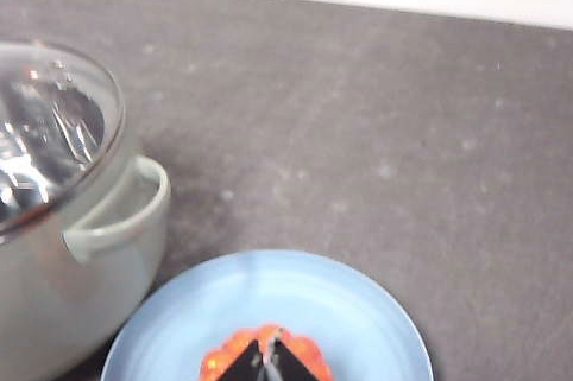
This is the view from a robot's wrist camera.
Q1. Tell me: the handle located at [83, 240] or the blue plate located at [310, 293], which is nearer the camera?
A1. The handle is nearer the lens.

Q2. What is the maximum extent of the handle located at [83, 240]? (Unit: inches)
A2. 2.8 inches, roughly.

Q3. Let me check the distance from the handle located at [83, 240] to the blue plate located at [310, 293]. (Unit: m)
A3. ~0.168 metres

